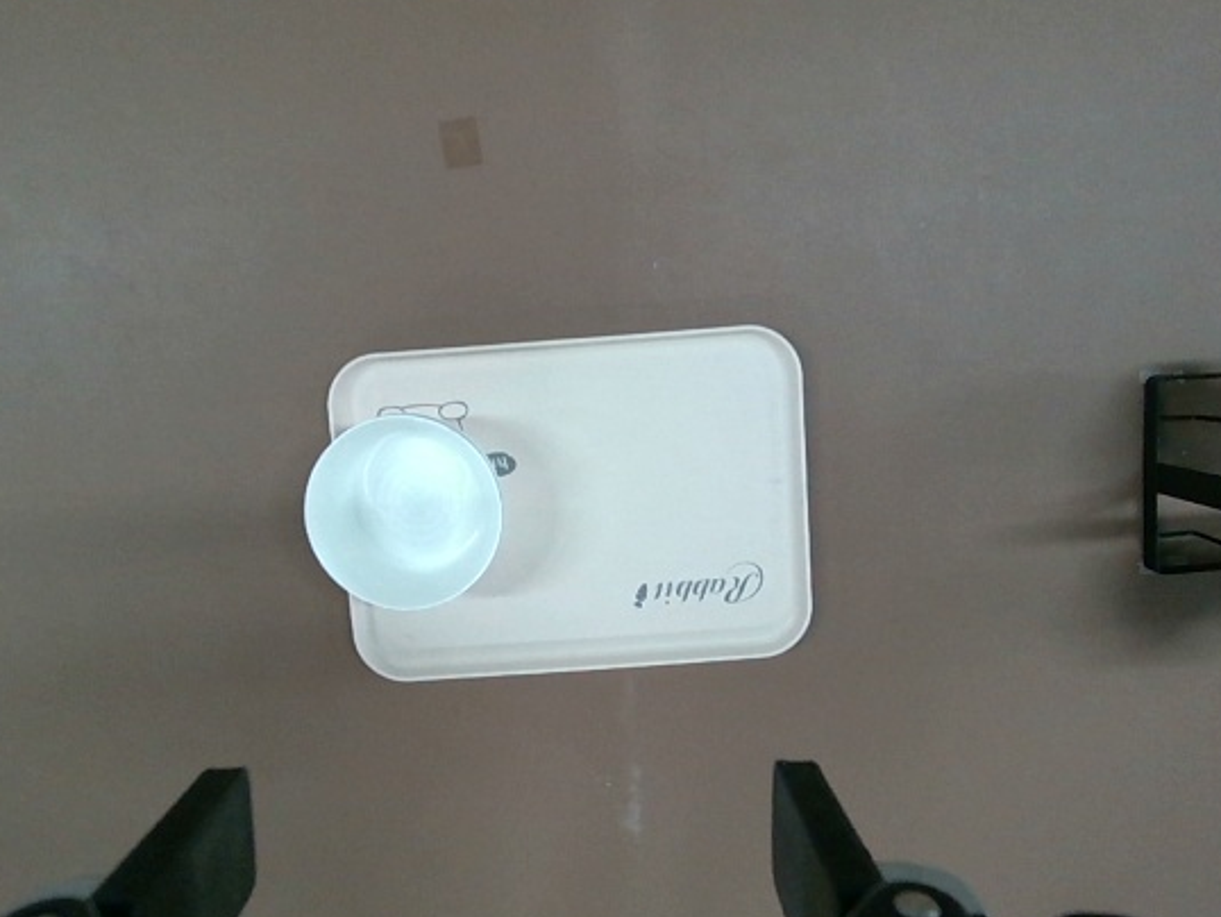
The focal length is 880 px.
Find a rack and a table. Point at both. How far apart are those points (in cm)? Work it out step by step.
Rack: pixel (1190, 509), depth ~ 57.3 cm
Table: pixel (514, 847), depth ~ 61.8 cm
Offset across the image ~ 50.8 cm
Depth offset = 61.8 - 57.3 = 4.5 cm
Straight-line distance = sqrt(offset across the image**2 + depth offset**2) = sqrt(50.8**2 + 4.5**2) = 51.0 cm
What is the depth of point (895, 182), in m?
0.553
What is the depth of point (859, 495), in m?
0.581
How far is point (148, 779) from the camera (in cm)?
61.7
